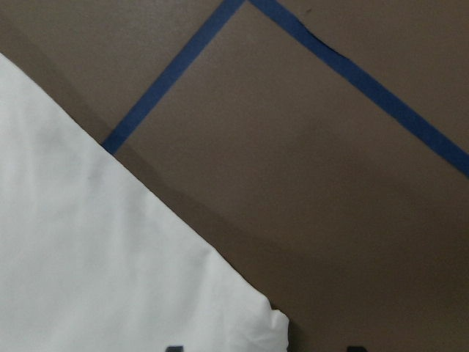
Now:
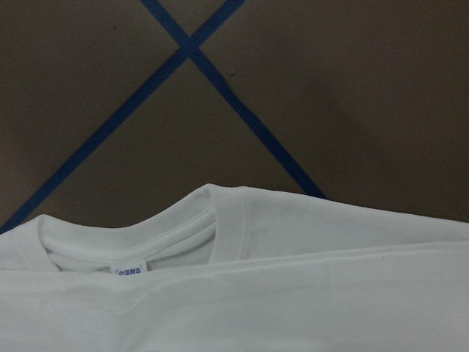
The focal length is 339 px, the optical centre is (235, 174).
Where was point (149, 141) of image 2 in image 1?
[202, 114]
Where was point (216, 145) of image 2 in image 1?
[296, 106]
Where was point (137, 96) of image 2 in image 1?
[181, 57]
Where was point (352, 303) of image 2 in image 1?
out of view
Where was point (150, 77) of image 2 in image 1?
[196, 31]
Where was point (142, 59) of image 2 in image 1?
[184, 10]
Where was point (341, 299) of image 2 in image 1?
out of view
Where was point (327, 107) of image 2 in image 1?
[444, 33]
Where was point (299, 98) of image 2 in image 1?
[403, 27]
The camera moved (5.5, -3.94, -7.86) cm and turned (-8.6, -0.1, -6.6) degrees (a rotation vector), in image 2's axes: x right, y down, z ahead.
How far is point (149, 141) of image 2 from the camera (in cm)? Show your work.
Same point in image 1: (202, 114)
Lens distortion: small
With the camera's turn undone = (202, 114) rotated by (8.6, 0.1, 6.6) degrees = (212, 56)
Parallax in y = 56 − 141 = -85 px
Pixels from centre = 56 − 174 = -118 px
Depth = (focal length × move down − pixels from centre × move ahead) ÷ parallax = (339 × (-3.94) − (-118) × (-7.86)) ÷ (-85) = (-1335.66 − 927.48) ÷ (-85) = -2263.14 ÷ (-85) = 26.6 cm
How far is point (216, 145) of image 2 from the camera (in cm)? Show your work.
Same point in image 1: (296, 106)
Lens distortion: small
With the camera's turn undone = (296, 106) rotated by (8.6, 0.1, 6.6) degrees = (310, 59)
Parallax in x = 310 − 216 = 94 px
Pixels from centre = 310 − 235 = 75 px
Depth = (focal length × move right − pixels from centre × move ahead) ÷ parallax = (339 × 5.5 − 75 × (-7.86)) ÷ 94 = (1864.5 − (-589.5)) ÷ 94 = 2454 ÷ 94 = 26.1 cm
